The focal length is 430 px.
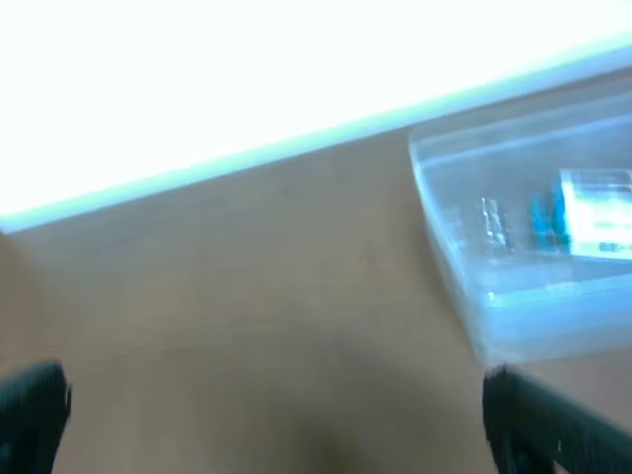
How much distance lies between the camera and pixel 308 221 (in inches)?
22.07

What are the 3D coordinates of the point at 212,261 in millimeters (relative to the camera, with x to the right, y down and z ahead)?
(-134, 31, 541)

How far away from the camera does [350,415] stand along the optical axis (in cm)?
35.1

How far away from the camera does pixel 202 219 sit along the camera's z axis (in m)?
0.622

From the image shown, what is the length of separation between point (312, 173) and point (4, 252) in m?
0.543

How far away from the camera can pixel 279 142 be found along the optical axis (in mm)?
674

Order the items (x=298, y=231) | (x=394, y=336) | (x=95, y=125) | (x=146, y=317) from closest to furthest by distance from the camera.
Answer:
1. (x=394, y=336)
2. (x=146, y=317)
3. (x=298, y=231)
4. (x=95, y=125)

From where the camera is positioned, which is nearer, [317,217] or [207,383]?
[207,383]

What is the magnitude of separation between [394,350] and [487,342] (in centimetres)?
8.5

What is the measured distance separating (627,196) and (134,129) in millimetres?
619

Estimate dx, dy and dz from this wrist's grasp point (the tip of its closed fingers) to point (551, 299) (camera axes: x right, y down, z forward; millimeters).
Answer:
(158, 6, 190)

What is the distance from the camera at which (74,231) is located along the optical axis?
68.2 cm

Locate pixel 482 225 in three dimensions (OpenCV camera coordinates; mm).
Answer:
(171, -11, 459)

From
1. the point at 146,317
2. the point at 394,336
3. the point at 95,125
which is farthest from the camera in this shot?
the point at 95,125

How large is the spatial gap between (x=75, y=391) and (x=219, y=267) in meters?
0.208

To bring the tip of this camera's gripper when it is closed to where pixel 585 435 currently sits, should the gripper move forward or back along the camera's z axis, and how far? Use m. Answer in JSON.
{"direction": "back", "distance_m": 0.025}

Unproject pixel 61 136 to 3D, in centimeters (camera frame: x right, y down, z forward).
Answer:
(-39.6, -15.7, 62.8)

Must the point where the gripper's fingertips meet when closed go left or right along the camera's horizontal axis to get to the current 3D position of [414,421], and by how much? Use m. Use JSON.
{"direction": "right", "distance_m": 0.085}

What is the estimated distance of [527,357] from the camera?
348 mm

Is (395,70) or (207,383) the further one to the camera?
(395,70)

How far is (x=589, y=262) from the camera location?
0.400m

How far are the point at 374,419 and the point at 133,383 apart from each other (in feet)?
0.796

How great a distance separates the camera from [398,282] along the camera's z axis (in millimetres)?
449

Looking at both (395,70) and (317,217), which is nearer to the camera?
(317,217)

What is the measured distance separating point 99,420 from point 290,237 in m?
0.292

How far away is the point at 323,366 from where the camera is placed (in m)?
0.391

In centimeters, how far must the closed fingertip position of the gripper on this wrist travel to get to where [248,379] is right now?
32.1
